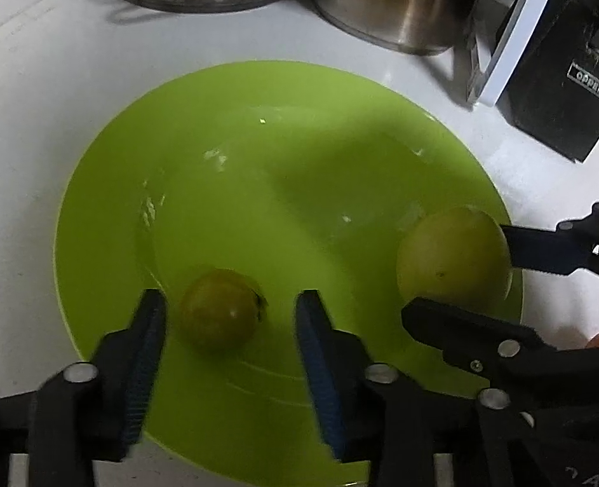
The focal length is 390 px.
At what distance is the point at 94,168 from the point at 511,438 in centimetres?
18.0

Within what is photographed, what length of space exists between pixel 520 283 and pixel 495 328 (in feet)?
0.254

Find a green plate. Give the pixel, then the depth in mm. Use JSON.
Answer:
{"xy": [235, 126], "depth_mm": 202}

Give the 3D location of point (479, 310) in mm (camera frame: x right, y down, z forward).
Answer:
(69, 27, 137)

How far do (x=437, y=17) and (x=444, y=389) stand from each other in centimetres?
27.2

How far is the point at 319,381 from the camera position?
9.0cm

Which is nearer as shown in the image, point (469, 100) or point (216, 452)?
point (216, 452)

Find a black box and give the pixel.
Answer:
[577,75]

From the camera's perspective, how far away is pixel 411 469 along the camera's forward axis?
5.8cm

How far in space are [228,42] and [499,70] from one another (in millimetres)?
197

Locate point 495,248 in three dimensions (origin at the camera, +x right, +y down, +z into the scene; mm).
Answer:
(74, 4, 134)

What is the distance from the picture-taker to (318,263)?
0.569ft

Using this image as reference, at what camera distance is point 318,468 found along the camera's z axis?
0.389ft

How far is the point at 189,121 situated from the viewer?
19.1cm

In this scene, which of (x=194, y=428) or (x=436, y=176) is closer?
(x=194, y=428)

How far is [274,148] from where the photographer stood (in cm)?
20.2

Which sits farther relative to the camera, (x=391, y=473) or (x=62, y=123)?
(x=62, y=123)

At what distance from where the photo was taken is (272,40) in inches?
10.55

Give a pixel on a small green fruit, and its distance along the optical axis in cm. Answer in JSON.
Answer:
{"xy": [220, 308], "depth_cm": 12.8}

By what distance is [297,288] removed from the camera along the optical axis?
0.542 ft
